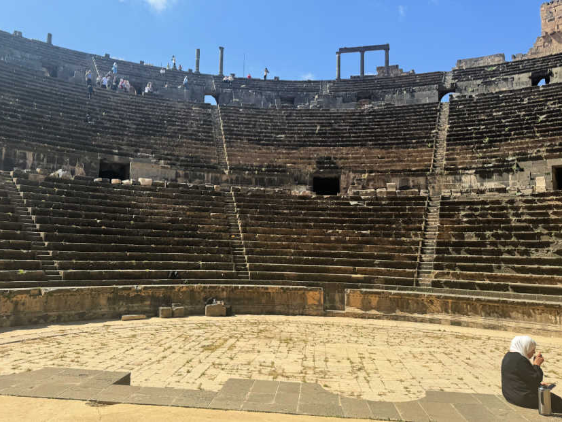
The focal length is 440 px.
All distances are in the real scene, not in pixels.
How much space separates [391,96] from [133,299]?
19.4 m

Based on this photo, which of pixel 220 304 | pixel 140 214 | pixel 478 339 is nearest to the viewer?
pixel 478 339

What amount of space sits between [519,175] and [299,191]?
811 cm

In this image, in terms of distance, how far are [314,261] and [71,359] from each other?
7662 mm

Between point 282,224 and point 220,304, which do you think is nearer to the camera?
point 220,304

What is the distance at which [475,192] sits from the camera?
15.4m

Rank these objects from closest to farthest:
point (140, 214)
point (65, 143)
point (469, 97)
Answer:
point (140, 214), point (65, 143), point (469, 97)

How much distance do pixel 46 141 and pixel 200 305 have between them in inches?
421

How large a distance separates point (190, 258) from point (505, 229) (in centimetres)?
872

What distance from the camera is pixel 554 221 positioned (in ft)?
39.2

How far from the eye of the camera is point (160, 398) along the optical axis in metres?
3.87

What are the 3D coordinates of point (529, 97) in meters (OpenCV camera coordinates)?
(11.13, -5.10, 20.33)

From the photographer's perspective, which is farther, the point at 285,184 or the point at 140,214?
the point at 285,184

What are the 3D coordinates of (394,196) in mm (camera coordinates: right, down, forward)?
(4018, -520, 15774)

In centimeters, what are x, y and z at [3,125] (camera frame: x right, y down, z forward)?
(-1083, -333, 1636)

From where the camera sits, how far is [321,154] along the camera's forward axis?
2007 centimetres

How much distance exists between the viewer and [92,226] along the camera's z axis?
11644mm

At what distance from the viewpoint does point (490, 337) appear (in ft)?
29.3

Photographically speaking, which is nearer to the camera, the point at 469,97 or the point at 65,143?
the point at 65,143

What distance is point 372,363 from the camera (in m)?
6.39

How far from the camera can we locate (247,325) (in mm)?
9300

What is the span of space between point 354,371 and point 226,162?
48.5 ft

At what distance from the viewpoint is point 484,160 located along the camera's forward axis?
684 inches
